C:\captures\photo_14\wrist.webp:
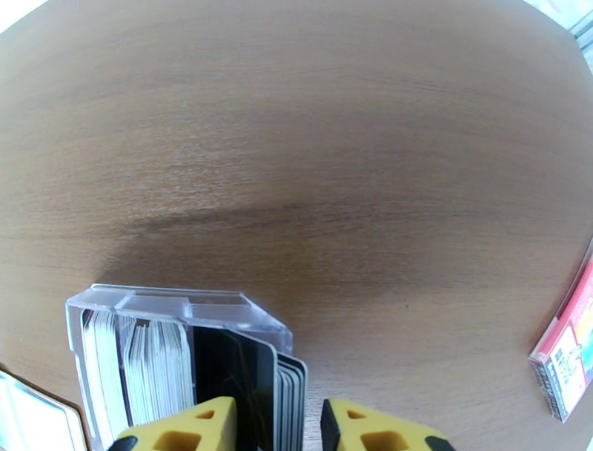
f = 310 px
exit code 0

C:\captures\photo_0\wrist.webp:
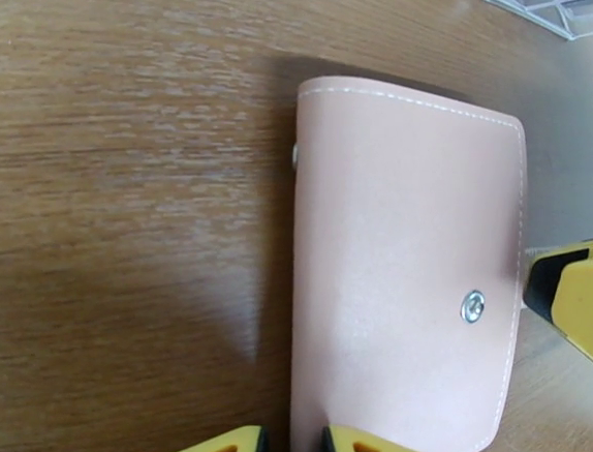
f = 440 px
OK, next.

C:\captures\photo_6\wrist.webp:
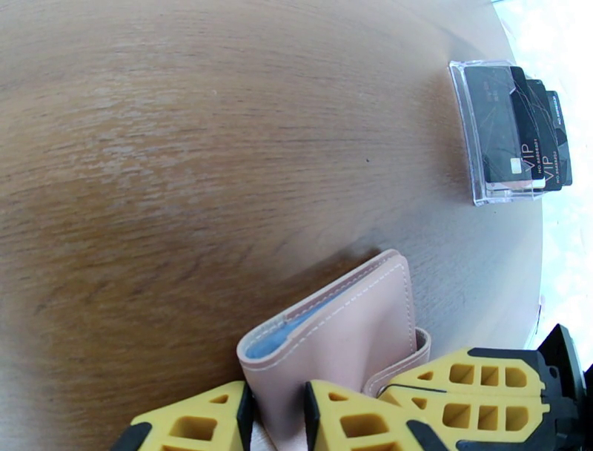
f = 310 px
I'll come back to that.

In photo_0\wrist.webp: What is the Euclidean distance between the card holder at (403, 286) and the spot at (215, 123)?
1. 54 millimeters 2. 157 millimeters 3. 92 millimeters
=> 1
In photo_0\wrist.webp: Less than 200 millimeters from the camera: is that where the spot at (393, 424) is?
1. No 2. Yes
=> 2
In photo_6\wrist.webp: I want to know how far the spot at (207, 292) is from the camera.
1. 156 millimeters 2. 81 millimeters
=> 2
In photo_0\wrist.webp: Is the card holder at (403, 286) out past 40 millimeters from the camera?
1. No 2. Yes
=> 2
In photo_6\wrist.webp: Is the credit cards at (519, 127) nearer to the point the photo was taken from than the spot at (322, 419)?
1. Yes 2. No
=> 2
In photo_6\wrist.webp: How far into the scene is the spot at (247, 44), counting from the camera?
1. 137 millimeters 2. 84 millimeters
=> 2
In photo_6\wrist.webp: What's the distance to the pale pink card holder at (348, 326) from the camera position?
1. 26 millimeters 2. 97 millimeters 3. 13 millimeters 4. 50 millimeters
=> 2
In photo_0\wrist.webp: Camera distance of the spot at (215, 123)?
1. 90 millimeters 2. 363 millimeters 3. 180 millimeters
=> 1
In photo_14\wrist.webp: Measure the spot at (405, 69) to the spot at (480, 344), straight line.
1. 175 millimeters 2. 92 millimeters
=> 1
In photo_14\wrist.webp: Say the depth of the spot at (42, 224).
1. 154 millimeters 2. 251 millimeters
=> 1
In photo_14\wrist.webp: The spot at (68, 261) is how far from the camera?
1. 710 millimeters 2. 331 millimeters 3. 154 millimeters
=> 3
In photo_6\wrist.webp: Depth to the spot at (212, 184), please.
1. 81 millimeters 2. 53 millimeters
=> 1
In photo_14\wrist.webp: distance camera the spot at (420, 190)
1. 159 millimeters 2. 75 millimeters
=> 1
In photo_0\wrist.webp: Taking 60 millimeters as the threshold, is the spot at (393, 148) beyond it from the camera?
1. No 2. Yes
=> 2
